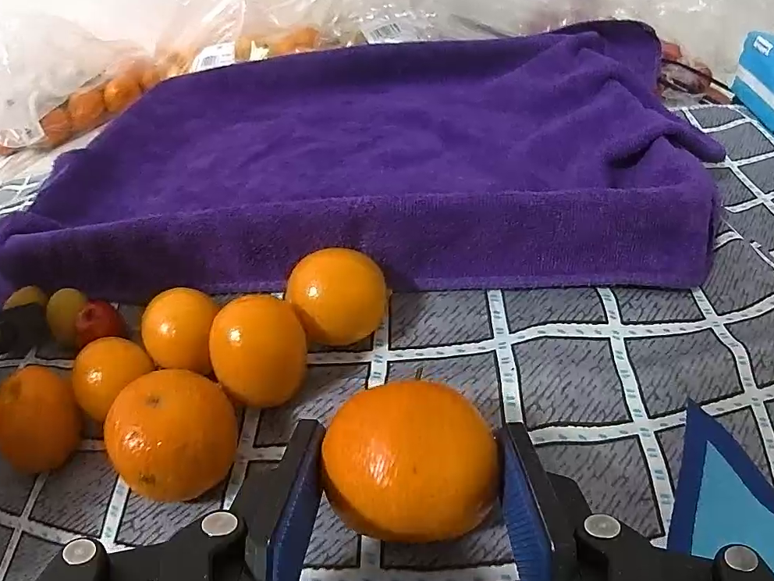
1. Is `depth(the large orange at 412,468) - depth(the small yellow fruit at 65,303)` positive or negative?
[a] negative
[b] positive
a
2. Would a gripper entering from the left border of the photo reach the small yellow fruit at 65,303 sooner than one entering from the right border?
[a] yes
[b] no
a
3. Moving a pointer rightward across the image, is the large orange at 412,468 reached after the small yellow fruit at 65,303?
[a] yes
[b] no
a
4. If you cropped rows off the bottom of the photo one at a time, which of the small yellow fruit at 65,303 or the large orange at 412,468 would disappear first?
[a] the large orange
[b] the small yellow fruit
a
